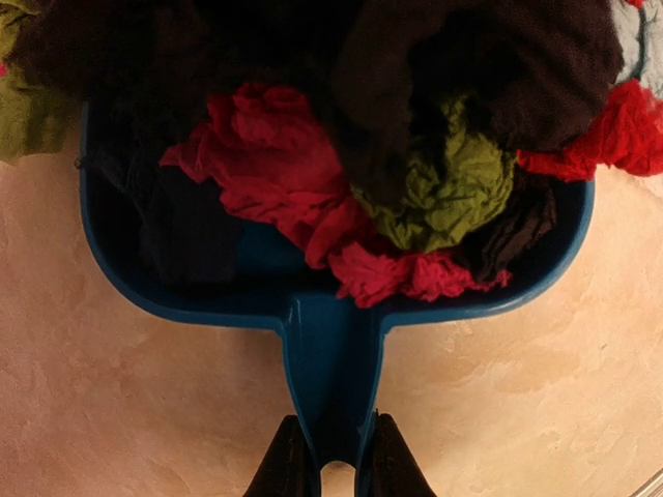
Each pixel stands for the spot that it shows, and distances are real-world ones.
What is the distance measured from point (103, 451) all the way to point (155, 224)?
0.110 m

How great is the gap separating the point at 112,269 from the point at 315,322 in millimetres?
46

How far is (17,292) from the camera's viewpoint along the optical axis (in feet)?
0.329

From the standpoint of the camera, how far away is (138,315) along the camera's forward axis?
98mm

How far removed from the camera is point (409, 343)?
9.4cm

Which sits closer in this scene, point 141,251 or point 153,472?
point 141,251

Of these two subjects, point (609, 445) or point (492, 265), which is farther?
point (609, 445)

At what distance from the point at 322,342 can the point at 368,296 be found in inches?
0.73

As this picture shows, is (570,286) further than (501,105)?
Yes

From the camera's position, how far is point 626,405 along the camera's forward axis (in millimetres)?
95

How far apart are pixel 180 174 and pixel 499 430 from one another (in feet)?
0.372

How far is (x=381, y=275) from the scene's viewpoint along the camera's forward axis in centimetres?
6.5

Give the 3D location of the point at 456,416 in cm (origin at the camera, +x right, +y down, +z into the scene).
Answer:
(3.7, 5.0, 9.7)

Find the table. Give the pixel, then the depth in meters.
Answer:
(539, 414), 0.096 meters

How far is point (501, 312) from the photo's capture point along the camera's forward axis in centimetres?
6.5

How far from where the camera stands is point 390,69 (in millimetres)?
45

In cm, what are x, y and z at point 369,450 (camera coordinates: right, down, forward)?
(0.9, 4.8, 7.7)

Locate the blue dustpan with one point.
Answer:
(114, 243)

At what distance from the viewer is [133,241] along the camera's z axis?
0.254ft
